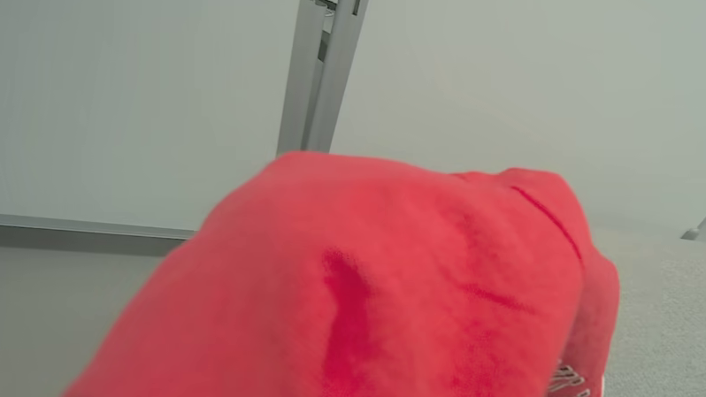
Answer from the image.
Q: Q: distance between the surface at (390, 7) and the surface at (265, 117)?
A: about 231 mm
Q: closer one? the surface at (226, 175) / the surface at (260, 36)
A: the surface at (260, 36)
Q: Quick check: how far is the surface at (645, 41) from the surface at (226, 175)?
A: about 702 mm
Q: Depth to the surface at (390, 7), please.
A: about 598 mm
